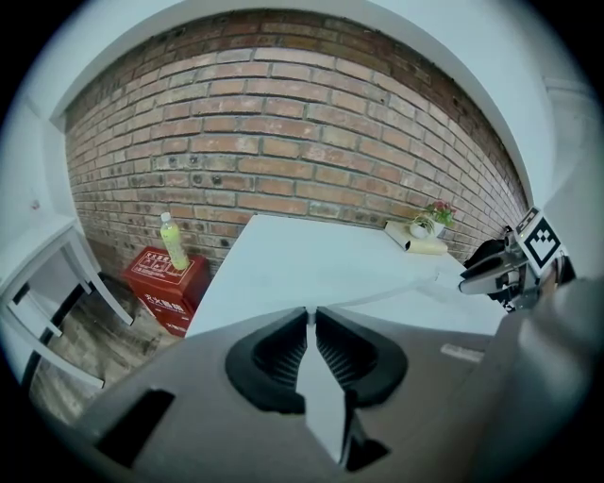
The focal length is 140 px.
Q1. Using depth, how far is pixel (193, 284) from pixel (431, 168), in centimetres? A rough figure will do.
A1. approximately 102 cm

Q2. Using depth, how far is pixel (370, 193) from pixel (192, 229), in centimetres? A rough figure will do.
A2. approximately 68 cm

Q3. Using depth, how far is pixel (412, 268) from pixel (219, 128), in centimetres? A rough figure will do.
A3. approximately 68 cm

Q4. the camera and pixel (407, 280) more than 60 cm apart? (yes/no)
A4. no

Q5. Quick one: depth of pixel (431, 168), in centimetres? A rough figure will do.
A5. approximately 41 cm

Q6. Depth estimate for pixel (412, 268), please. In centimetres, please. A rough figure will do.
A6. approximately 33 cm

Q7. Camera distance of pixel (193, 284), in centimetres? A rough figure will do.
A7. approximately 45 cm

